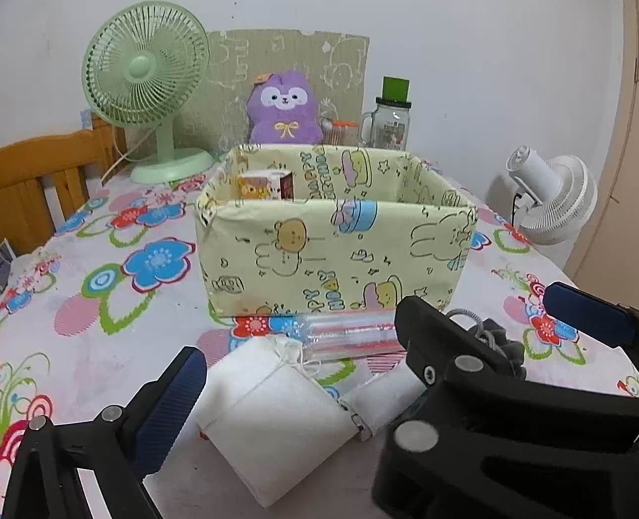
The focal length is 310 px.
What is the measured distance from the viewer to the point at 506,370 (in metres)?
0.061

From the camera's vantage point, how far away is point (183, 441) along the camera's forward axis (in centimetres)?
14.5

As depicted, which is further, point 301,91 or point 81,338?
point 301,91

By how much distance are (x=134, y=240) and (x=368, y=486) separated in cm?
34.8

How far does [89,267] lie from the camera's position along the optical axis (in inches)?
10.69

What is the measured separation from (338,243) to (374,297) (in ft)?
0.192

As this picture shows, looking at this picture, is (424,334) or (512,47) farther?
(512,47)

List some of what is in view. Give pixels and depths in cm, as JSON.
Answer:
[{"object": "folded white cloth bag", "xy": [270, 423], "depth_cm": 14.3}]

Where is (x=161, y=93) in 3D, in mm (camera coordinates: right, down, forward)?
(-243, -255, 370)

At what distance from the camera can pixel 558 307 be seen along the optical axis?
0.125 meters

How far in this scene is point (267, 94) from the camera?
0.528 meters

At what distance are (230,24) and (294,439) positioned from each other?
2.335ft

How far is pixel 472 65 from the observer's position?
1.982 ft

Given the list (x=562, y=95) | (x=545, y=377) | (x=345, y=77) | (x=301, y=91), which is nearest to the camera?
(x=545, y=377)

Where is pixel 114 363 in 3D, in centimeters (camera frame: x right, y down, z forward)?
(-15.5, 7.7, 18.2)

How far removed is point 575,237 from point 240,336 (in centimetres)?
140.9

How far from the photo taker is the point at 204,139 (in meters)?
0.625

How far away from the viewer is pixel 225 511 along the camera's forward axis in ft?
0.374
